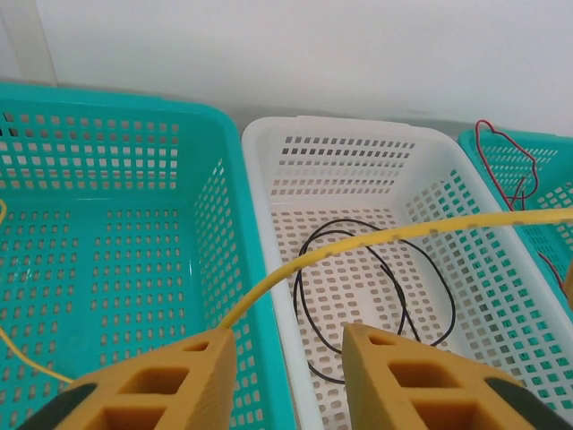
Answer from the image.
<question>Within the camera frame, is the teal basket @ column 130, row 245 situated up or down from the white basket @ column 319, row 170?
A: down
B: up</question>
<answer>A: down</answer>
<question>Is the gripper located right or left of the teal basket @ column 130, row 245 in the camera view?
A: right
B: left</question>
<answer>A: right</answer>
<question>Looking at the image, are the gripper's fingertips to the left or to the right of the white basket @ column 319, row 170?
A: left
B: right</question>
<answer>A: left</answer>
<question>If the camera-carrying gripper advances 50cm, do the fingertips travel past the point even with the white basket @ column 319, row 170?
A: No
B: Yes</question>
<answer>B: Yes</answer>
